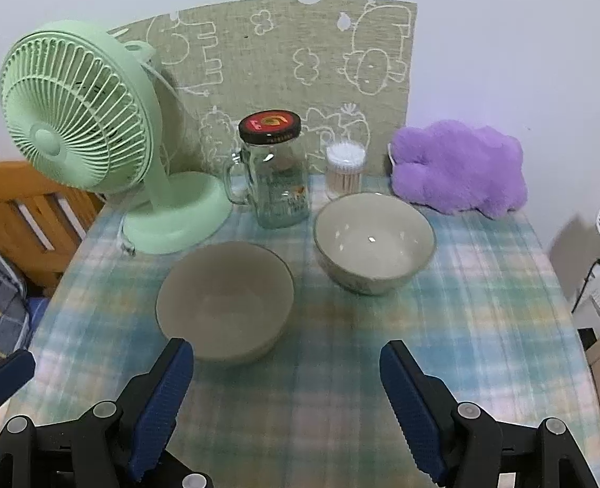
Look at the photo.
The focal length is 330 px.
Of the green desk fan at (78, 110) and the purple plush at (460, 176), the one nearer the lens is the green desk fan.
Of the cotton-swab tub at (346, 166) and the wider bowl at (226, 300), the one nearer the lens is the wider bowl.
Of the spot at pixel (384, 126) and the red lid at (271, 127), the one nearer the lens is the red lid at (271, 127).
Of the deeper bowl at (375, 251) and the spot at pixel (136, 65), the one nearer the lens is the spot at pixel (136, 65).
Of the spot at pixel (420, 199) and the spot at pixel (274, 111), the one nearer the lens is the spot at pixel (274, 111).
Of the spot at pixel (21, 332) and the spot at pixel (230, 311), the one nearer the lens is the spot at pixel (230, 311).
